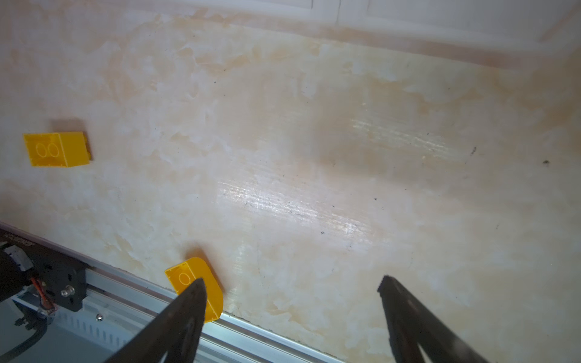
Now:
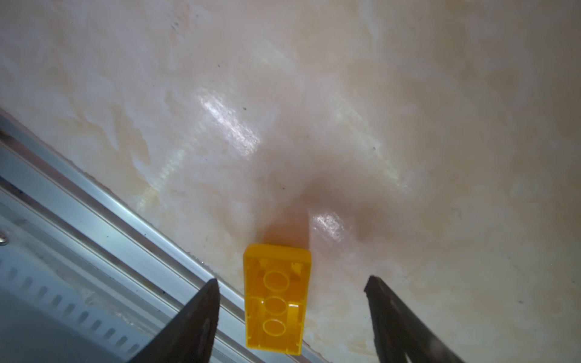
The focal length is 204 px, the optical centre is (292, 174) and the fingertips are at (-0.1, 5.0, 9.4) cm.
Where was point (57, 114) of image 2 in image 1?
[100, 247]
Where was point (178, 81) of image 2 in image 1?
[128, 212]
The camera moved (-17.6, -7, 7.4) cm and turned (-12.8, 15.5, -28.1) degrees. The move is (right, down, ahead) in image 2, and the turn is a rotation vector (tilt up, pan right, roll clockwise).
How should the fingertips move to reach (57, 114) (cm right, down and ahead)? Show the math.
In image 1: (100, 247)
Lens distortion: small
Without the rotation = (100, 247) rotated by (12.8, -15.5, 28.1) degrees = (-49, 66)
Shift in x = -49 - 57 = -106 px
Pixels from centre = -49 - 292 = -341 px
Depth = (focal length * move right - pixels from centre * move ahead) / shift = (204 * (-17.6) - (-341) * 7.4) / (-106) = (-3590.4 - (-2523.4)) / (-106) = -1067 / (-106) = 10.1 cm
Right of the camera ≈ -11.7 cm
Down from the camera ≈ -2.8 cm
Offset = (right, down, depth) - fingertips = (-11.7, -2.8, 10.1) - (-0.1, 5.0, 9.4) = (-11.6, -7.8, 0.7) cm
Is that point where the fingertips would close? no
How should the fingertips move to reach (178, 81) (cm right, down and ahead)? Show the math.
In image 1: (128, 212)
Lens distortion: small
Without the rotation = (128, 212) rotated by (12.8, -15.5, 28.1) degrees = (16, 43)
Shift in x = 16 - 178 = -162 px
Pixels from centre = 16 - 292 = -276 px
Depth = (focal length * move right - pixels from centre * move ahead) / shift = (204 * (-17.6) - (-276) * 7.4) / (-162) = (-3590.4 - (-2042.4)) / (-162) = -1548 / (-162) = 9.6 cm
Right of the camera ≈ -5.4 cm
Down from the camera ≈ -4.1 cm
Offset = (right, down, depth) - fingertips = (-5.4, -4.1, 9.6) - (-0.1, 5.0, 9.4) = (-5.3, -9.1, 0.2) cm
Is that point where the fingertips would close? no
